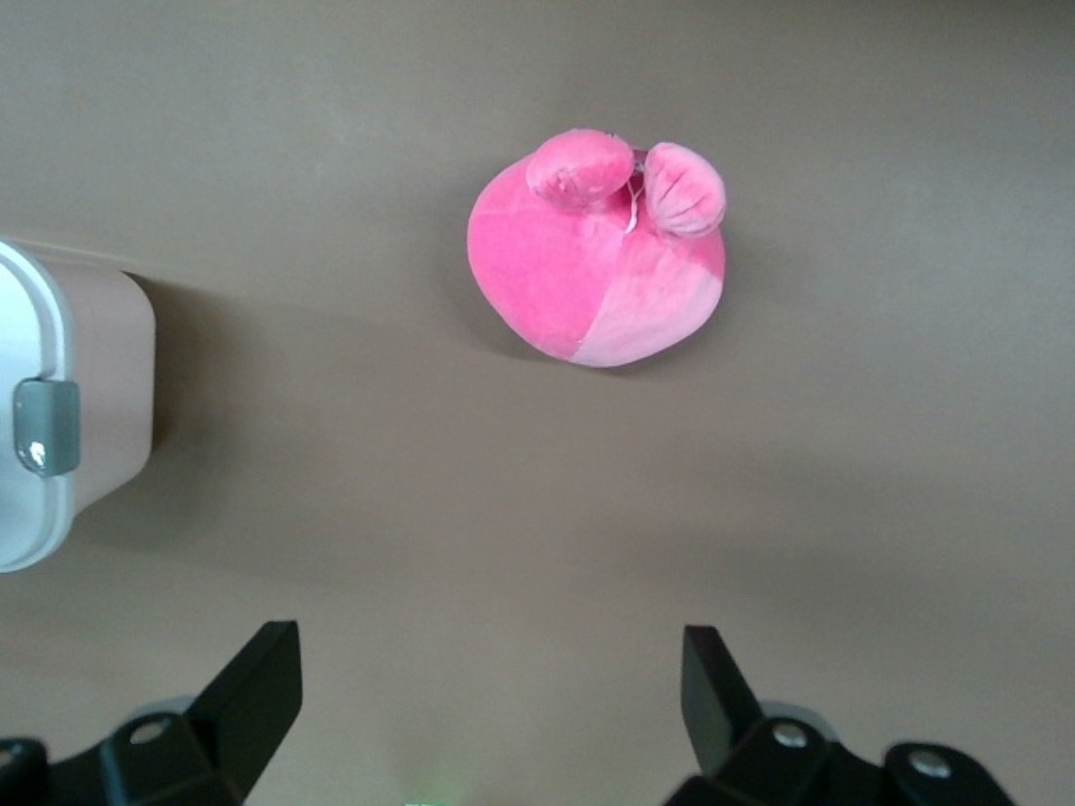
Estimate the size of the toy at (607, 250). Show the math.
True size ≈ 18.0 cm
Edges: (468, 226), (723, 270)
Apparent size = √((723 − 468)² + (270 − 226)²) = 259 px
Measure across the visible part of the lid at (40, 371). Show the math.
True size ≈ 20.6 cm
Edges: (40, 267), (40, 560)
Apparent size = 560 − 267 = 293 px
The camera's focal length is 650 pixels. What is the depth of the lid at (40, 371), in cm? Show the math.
Distance from the camera = focal length × true size ÷ apparent size = 650 × 20.6 ÷ 293 = 45.7 cm
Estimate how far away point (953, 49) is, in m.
0.492
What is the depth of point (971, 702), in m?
0.596
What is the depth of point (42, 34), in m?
0.525
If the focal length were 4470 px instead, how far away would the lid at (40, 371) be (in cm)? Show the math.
Distance from the camera = focal length × true size ÷ apparent size = 4470 × 20.6 ÷ 293 = 314.3 cm
